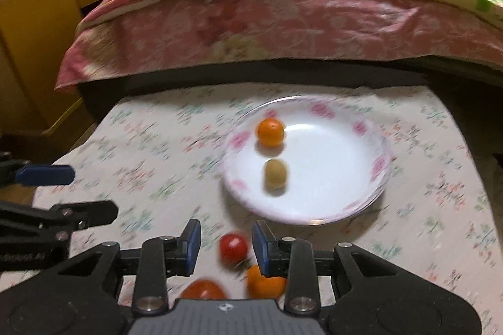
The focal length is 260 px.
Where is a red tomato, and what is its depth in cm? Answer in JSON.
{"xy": [233, 246], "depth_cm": 21.1}
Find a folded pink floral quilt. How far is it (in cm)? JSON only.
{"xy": [276, 20], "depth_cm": 33.0}
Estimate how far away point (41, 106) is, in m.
0.695
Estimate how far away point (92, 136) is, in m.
0.402
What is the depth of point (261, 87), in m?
0.397
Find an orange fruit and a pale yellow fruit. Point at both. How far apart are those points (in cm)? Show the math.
Orange fruit: pixel (270, 132), depth ≈ 28.5 cm
Pale yellow fruit: pixel (275, 174), depth ≈ 24.9 cm
Difference across the image ≈ 4.5 cm
Depth difference = 28.5 - 24.9 = 3.6 cm
Total distance = sqrt(difference across the image^2 + depth difference^2) = sqrt(4.5^2 + 3.6^2) = 5.8 cm
